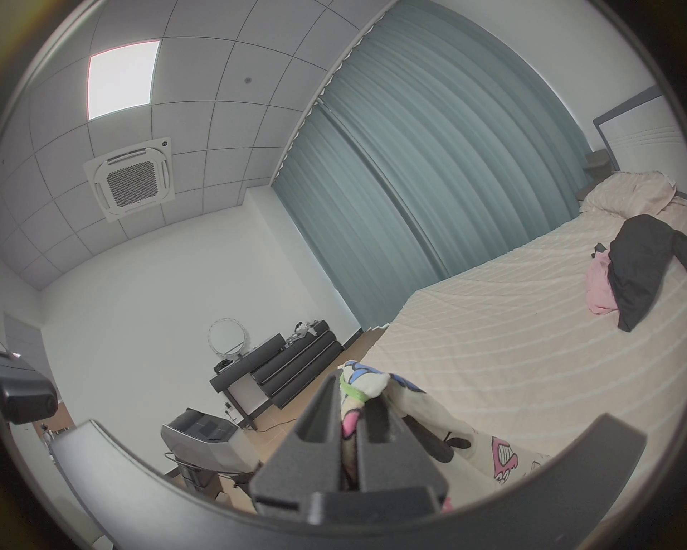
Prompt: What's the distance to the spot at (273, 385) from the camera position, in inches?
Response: 74

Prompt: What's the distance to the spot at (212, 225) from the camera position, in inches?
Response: 98

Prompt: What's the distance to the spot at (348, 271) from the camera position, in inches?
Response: 99

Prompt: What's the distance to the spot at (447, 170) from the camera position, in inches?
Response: 51

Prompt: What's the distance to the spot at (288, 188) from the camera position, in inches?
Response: 105

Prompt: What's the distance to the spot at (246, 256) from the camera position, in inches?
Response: 104

